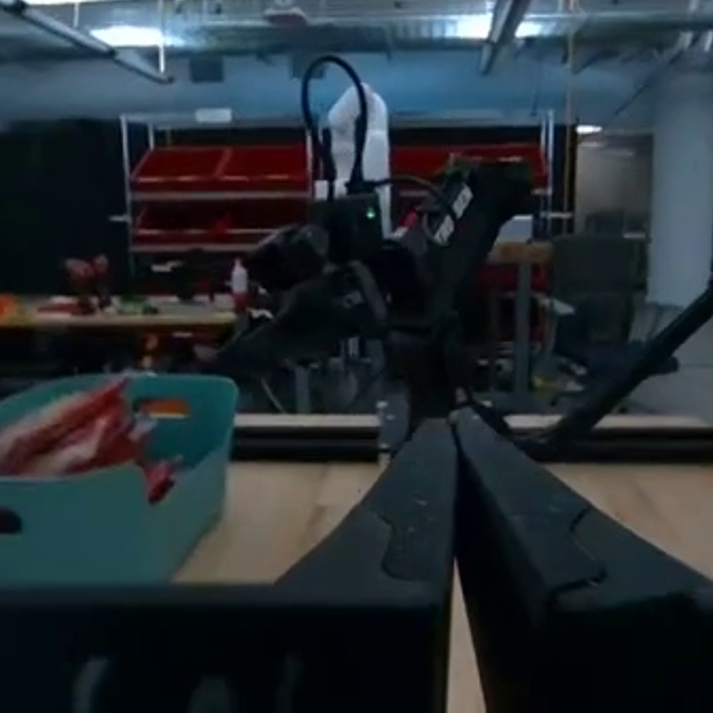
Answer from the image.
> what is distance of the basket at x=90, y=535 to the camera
43.2 cm
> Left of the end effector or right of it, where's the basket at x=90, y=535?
Left
